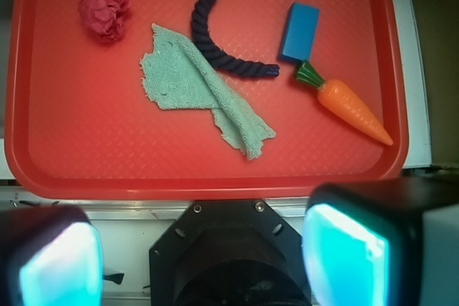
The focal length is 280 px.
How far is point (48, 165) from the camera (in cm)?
28.2
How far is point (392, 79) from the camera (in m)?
0.288
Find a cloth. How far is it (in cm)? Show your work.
Position in the image: (180, 80)
Edges: (153, 51), (252, 158)
Span in pixels = √((252 - 153)² + (158 - 51)²) = 146 px
Real span ≈ 15.0 cm
Depth = focal length · real span / span in pixels = 280 · 15.0 / 146 = 28.8 cm
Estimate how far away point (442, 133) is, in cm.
28.4
